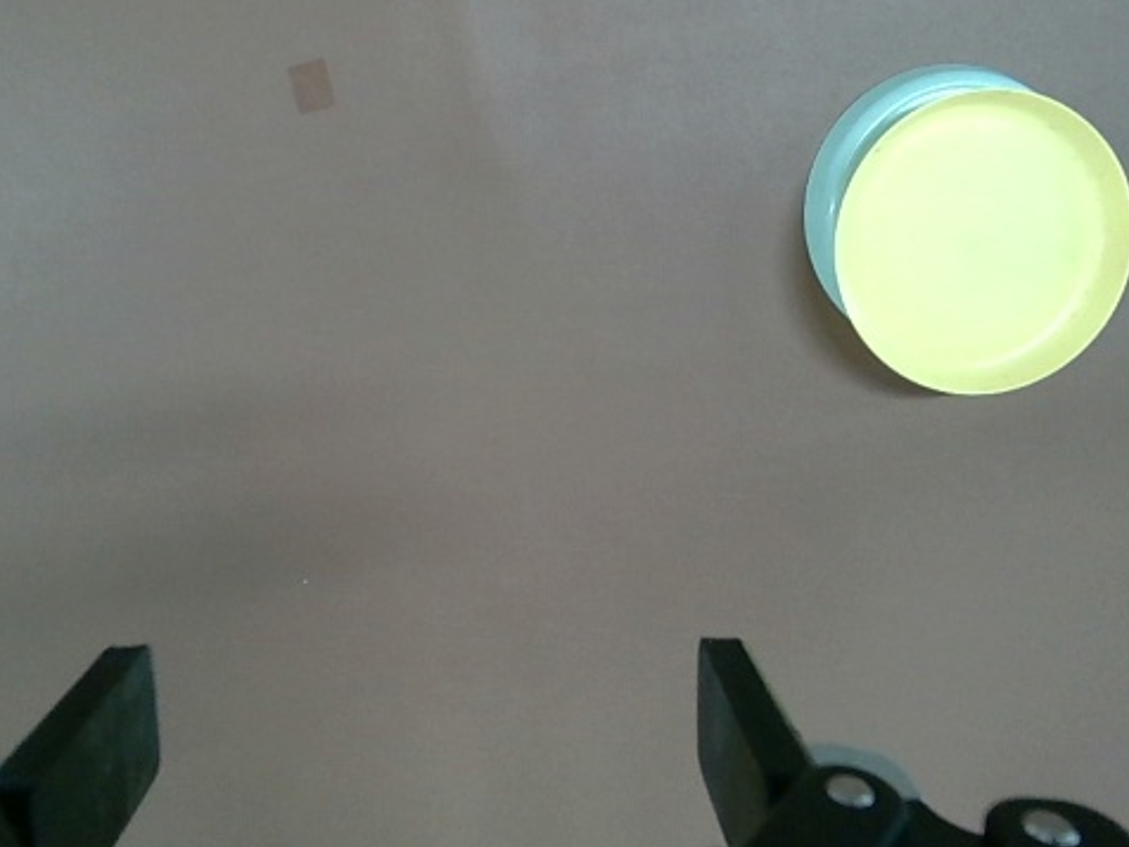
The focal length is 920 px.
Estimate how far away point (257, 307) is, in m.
0.58
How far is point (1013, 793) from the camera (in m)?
0.63
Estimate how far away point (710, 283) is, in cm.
58.5
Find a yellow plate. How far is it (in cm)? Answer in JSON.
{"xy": [985, 231], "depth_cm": 56.4}
